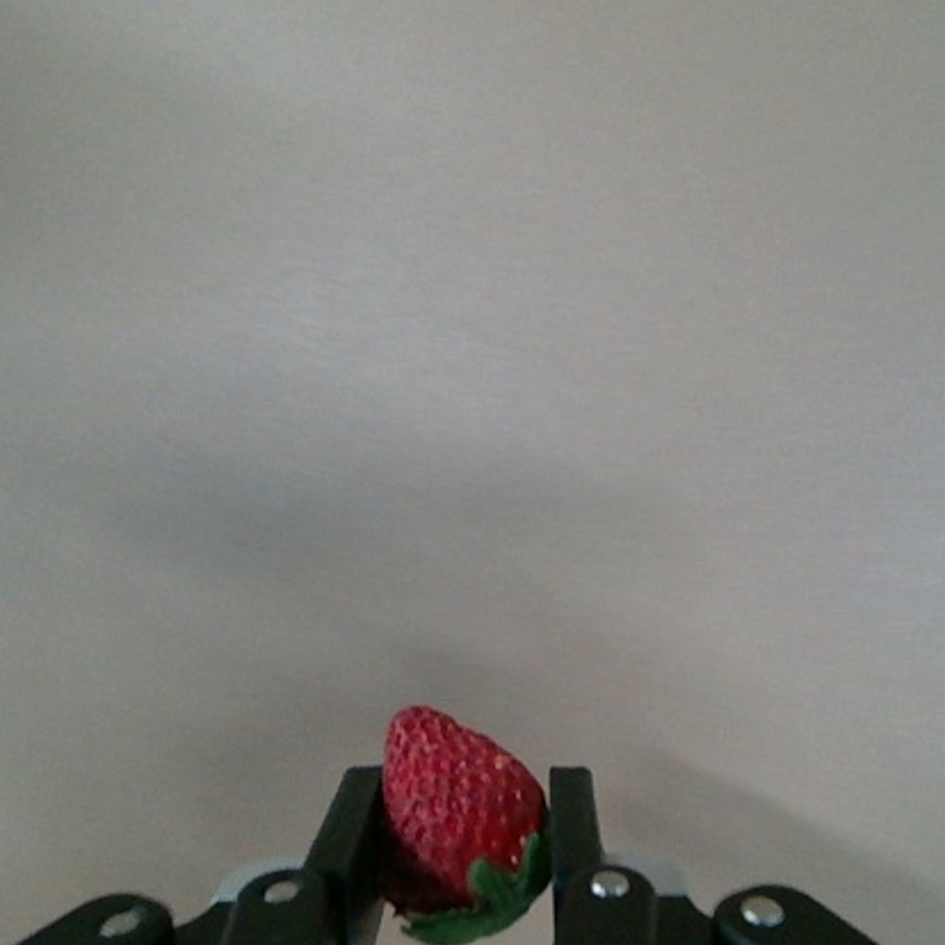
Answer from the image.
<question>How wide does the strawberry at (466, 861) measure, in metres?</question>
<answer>The breadth of the strawberry at (466, 861) is about 0.025 metres.</answer>
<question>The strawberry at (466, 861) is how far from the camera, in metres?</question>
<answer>From the lens, the strawberry at (466, 861) is about 0.131 metres away.</answer>
